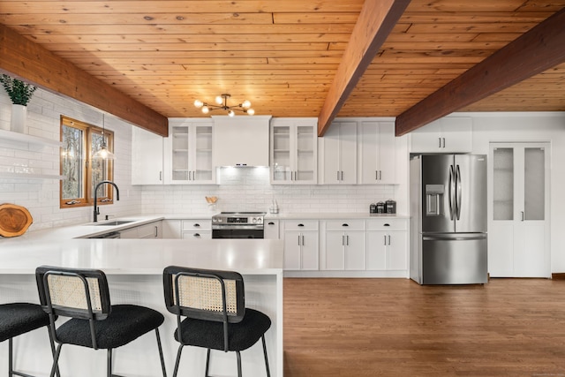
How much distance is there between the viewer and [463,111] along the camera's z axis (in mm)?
4742

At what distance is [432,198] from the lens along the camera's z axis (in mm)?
4539

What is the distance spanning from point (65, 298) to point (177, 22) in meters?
1.78

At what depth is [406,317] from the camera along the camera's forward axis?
11.1ft

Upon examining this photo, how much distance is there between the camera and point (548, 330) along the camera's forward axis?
310 cm

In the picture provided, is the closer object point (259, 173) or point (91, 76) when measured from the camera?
point (91, 76)

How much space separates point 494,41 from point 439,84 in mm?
966

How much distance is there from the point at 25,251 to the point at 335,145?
13.1 ft

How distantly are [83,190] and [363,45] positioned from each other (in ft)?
12.3

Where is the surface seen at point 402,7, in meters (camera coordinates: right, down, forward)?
(0.54, -0.82, 1.50)

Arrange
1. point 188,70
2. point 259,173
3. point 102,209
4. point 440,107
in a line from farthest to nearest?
point 259,173, point 102,209, point 440,107, point 188,70

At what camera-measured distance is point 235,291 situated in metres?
1.60

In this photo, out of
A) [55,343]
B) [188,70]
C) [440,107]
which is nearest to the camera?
[55,343]

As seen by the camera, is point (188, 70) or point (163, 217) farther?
point (163, 217)

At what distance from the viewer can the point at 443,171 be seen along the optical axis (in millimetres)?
4520

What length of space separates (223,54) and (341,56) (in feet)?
3.15

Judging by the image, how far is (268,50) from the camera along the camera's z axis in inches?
103

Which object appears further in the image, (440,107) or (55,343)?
(440,107)

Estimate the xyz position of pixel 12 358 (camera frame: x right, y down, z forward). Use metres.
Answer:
(-1.73, 1.09, 2.12)

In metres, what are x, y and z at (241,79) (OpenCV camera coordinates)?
(-0.41, -1.09, 3.32)

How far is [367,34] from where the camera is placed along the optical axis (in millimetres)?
1881

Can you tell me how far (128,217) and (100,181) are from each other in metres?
0.66

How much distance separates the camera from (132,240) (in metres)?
2.73
